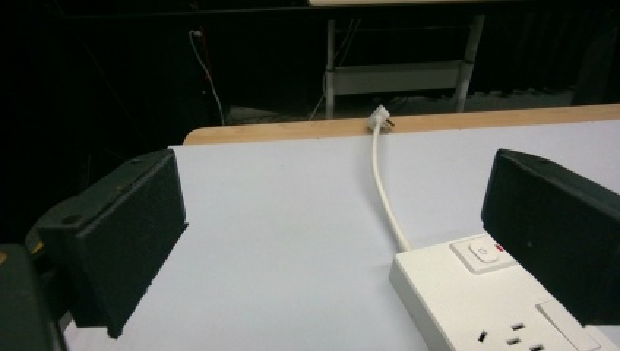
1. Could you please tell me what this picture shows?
A white power strip with its cable and plug lies on a white-covered tabletop between two dark gripper fingers, with a dim room behind it.
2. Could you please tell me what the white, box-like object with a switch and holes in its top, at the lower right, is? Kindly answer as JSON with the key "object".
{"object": "power strip"}
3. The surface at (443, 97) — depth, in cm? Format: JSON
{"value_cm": 209}
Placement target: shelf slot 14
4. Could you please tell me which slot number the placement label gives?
Slot 14
